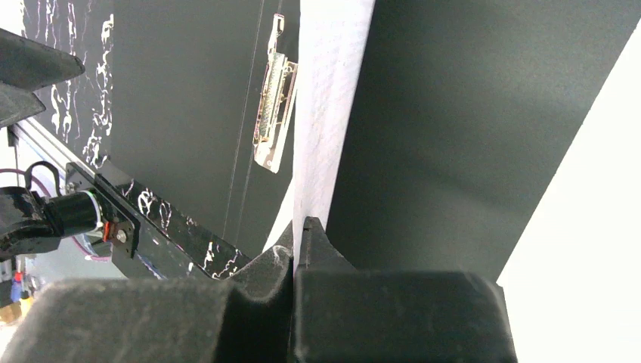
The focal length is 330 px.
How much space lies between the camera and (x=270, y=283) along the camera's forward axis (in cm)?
7.3

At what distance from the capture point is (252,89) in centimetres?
30.7

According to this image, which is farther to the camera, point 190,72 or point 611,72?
point 190,72

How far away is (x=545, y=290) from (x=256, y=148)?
257 millimetres

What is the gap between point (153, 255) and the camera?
1.529ft

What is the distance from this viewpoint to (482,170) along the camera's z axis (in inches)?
8.64

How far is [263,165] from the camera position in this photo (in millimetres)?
317

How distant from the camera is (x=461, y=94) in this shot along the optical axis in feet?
0.71

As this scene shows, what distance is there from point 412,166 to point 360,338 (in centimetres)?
22.6

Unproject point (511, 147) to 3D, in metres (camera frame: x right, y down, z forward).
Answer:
(0.122, -0.024, 0.208)

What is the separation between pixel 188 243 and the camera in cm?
41.0

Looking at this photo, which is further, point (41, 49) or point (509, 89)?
point (41, 49)

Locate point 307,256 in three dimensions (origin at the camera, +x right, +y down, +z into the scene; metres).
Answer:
(-0.004, 0.021, 0.094)

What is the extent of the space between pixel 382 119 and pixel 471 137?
6.5 cm

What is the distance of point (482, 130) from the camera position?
0.21 meters

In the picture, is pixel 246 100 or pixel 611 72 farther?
pixel 246 100

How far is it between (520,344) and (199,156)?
33.9 centimetres
